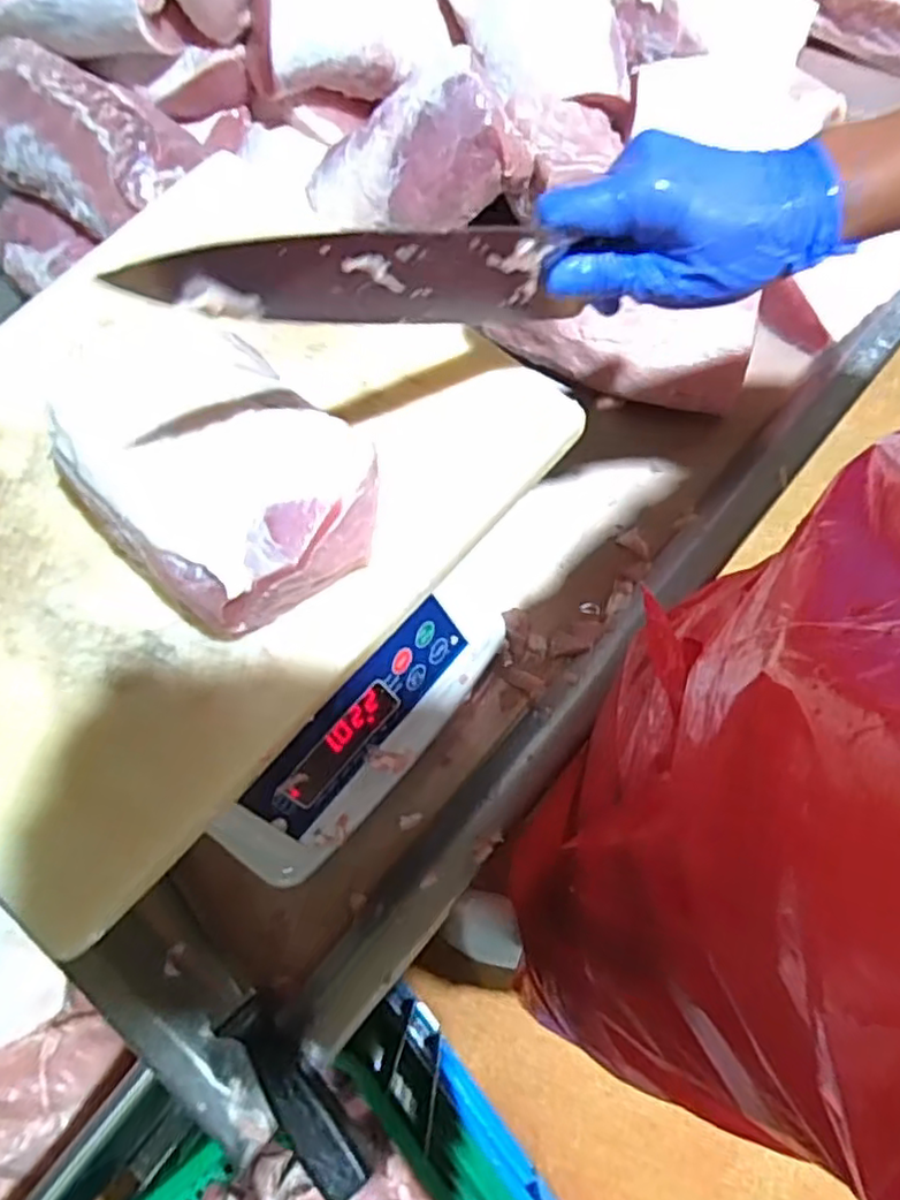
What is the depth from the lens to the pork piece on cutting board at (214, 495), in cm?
37.8
